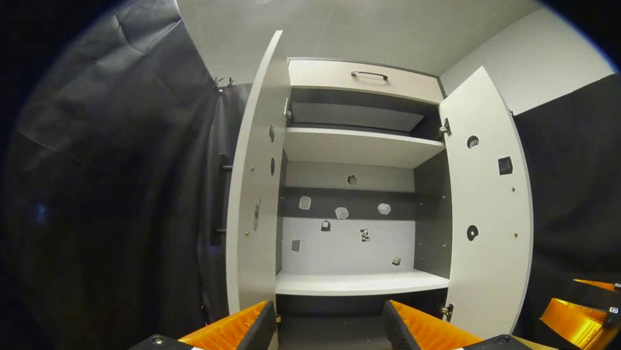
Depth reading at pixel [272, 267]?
42.3 centimeters
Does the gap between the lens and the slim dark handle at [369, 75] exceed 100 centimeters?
nope
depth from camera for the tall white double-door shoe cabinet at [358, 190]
79.4 centimeters
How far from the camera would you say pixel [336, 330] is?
53.2 centimeters
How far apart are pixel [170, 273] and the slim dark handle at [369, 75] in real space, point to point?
102.9 centimeters
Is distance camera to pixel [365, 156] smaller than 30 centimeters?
nope
